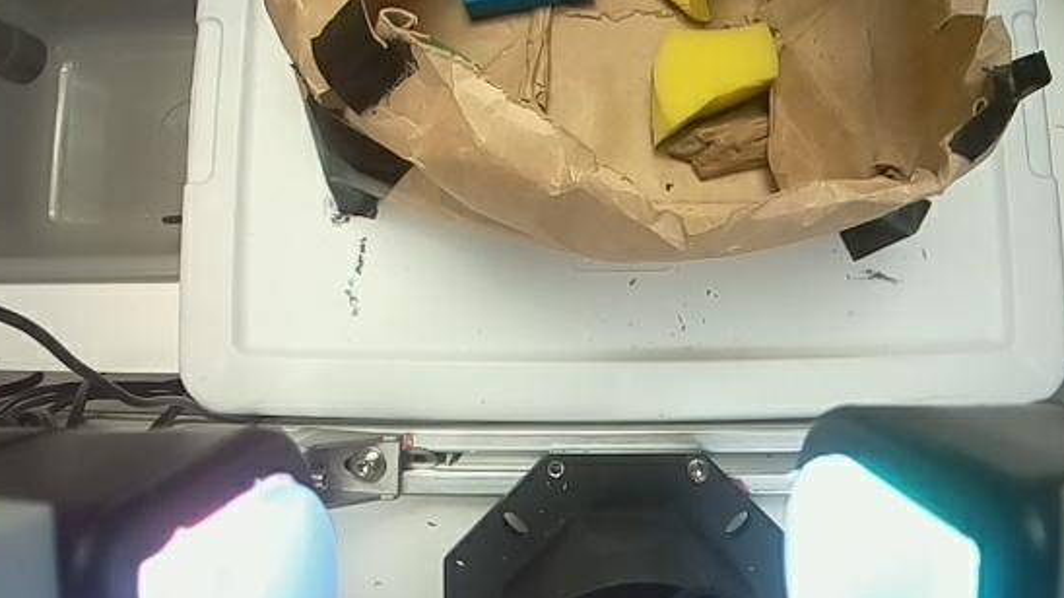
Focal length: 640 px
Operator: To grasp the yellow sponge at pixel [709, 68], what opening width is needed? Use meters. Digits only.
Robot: 0.038
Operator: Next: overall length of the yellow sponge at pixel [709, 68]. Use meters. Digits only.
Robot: 0.055
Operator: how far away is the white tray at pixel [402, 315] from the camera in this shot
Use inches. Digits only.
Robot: 11.3
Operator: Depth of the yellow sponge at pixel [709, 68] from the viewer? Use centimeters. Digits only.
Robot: 26.8
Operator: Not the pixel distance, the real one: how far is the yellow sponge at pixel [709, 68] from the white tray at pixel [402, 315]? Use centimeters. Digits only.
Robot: 17.1
